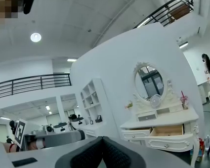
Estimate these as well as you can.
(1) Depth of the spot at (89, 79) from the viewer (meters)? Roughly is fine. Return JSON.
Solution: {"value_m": 2.44}
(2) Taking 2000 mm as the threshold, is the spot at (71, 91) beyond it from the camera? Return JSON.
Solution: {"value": true}
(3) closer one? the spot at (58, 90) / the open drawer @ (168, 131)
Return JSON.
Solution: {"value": "open drawer @ (168, 131)"}
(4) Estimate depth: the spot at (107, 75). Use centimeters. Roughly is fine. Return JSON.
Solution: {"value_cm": 179}
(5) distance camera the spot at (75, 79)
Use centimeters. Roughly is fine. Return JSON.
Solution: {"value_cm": 340}
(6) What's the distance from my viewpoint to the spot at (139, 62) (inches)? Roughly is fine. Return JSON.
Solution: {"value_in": 46}
